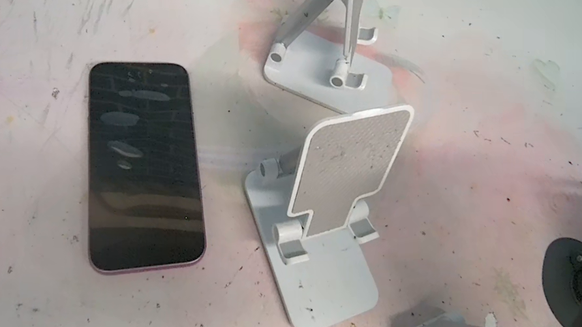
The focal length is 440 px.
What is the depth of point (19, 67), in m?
0.319
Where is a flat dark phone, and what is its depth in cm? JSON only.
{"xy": [146, 168], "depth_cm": 29.9}
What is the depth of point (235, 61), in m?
0.373
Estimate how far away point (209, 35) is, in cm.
37.7
